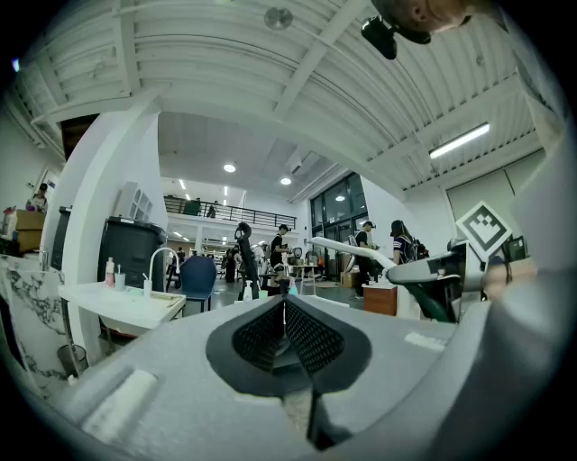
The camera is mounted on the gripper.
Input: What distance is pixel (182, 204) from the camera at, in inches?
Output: 200.6 inches.
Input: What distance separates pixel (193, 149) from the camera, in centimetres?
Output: 424.0 centimetres.
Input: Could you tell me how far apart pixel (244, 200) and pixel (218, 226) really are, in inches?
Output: 72.6 inches.
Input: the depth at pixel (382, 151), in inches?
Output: 75.9 inches.
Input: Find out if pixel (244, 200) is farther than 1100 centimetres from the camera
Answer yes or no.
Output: No.
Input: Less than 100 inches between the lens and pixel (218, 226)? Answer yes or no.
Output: No.
